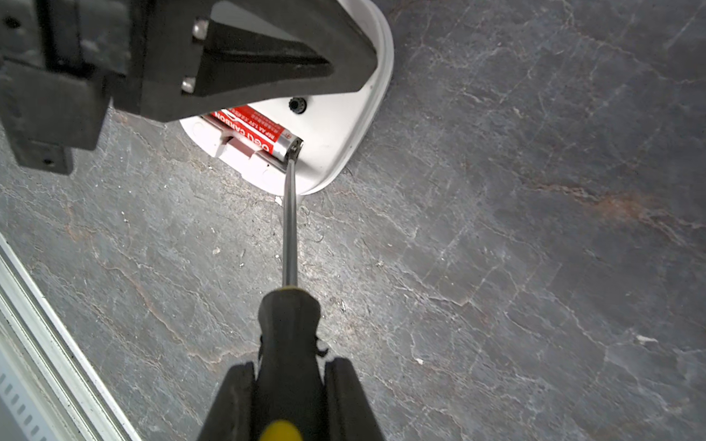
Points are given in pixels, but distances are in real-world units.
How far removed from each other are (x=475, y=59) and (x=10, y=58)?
169mm

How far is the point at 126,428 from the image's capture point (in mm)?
272

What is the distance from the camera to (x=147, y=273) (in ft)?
0.768

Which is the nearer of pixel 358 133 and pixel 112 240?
pixel 358 133

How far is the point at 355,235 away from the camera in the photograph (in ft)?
0.653

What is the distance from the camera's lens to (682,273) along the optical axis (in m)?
0.177

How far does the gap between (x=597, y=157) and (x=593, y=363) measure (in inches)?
3.45

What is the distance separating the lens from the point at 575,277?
185 mm

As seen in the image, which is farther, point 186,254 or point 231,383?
point 186,254

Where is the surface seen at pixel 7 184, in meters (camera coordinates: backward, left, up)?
(-0.245, 0.279, 0.026)

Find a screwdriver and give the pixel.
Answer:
(288, 232)

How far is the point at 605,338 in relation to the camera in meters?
0.189

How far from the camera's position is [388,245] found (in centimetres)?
19.7

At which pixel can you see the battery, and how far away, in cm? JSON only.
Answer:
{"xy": [254, 131], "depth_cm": 16.3}

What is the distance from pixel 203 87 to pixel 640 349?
0.209 m

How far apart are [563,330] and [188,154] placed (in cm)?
21.4

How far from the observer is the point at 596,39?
16.1 centimetres

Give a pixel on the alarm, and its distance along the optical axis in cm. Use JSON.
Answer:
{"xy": [344, 137], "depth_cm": 16.4}

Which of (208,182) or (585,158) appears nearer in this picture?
(585,158)

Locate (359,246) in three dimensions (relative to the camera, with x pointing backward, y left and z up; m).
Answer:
(-0.200, -0.002, -0.012)
